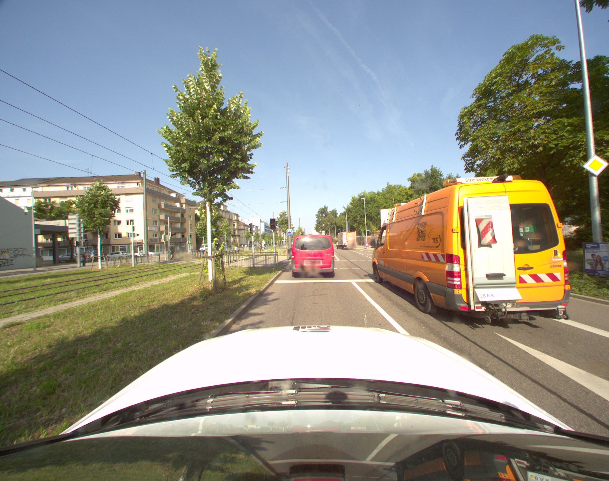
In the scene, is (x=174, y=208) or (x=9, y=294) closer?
(x=9, y=294)

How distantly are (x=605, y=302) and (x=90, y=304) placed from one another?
486 inches

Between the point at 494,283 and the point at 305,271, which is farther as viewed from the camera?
the point at 305,271

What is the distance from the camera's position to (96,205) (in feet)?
53.6

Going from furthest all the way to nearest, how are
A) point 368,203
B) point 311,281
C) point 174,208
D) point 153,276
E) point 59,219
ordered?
point 368,203
point 174,208
point 59,219
point 153,276
point 311,281

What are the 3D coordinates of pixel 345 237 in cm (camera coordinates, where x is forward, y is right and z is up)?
(3875, 629, 35)

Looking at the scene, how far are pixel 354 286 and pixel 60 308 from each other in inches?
312

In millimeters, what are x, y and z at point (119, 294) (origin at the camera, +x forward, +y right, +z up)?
(6874, -5713, -1642)

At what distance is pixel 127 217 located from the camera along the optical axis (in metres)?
50.6

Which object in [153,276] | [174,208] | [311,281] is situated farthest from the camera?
[174,208]

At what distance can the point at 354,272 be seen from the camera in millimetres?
11319

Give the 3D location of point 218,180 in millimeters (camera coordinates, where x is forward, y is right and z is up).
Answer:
(6570, -2607, 1682)

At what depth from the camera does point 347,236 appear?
3887 cm

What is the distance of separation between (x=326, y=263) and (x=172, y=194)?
6648 cm

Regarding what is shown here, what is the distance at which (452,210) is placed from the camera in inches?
152

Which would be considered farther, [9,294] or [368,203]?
[368,203]

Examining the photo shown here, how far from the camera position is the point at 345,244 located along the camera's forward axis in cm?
3850

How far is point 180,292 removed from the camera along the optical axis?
270 inches

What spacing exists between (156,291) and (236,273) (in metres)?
3.90

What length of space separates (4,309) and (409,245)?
10.7m

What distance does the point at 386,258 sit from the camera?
23.6ft

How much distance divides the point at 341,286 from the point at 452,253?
4329 millimetres

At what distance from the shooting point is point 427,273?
15.2 feet
